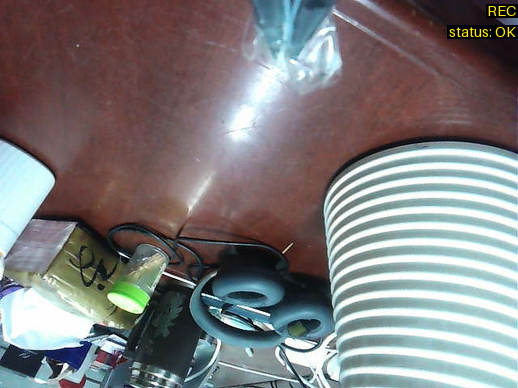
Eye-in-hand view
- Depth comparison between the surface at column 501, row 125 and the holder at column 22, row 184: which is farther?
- the holder at column 22, row 184
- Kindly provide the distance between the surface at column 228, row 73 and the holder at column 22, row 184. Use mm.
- about 271 mm
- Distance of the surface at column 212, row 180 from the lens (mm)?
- about 349 mm
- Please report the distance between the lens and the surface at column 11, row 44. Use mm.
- about 278 mm
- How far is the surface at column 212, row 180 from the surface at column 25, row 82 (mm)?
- about 176 mm
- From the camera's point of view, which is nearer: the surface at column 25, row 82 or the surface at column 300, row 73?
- the surface at column 300, row 73
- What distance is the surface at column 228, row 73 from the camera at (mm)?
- about 247 mm
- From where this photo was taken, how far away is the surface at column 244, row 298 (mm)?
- about 444 mm
